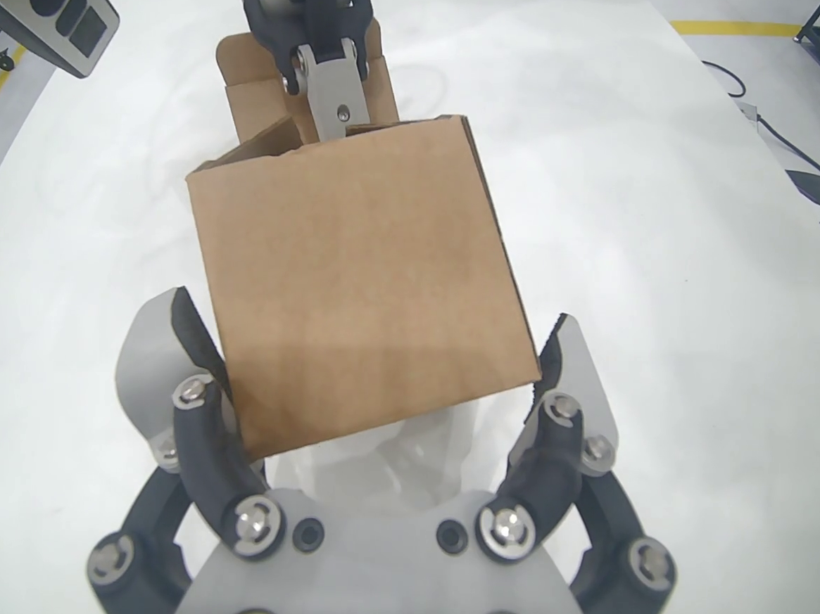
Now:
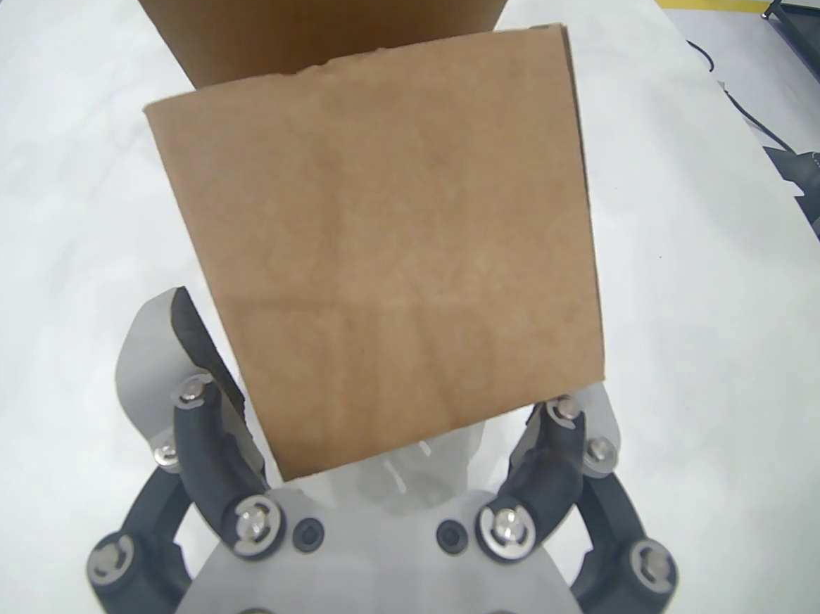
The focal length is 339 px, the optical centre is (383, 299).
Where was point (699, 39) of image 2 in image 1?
[729, 64]
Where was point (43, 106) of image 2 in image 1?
[116, 138]
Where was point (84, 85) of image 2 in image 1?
[152, 120]
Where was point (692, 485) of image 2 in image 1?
[711, 502]
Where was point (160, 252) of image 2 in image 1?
hidden
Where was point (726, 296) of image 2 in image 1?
[746, 321]
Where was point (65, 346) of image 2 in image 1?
hidden
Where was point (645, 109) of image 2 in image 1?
[667, 142]
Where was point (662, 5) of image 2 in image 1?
[691, 31]
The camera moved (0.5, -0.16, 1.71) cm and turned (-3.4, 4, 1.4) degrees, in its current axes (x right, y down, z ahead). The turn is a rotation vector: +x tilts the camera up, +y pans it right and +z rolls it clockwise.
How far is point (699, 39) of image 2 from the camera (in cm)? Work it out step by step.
Same point in image 1: (729, 64)
Lens distortion: too large to triangulate
Depth: about 114.1 cm
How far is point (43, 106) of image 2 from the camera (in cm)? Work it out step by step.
Same point in image 1: (116, 138)
Lens distortion: too large to triangulate
Depth: about 21.0 cm
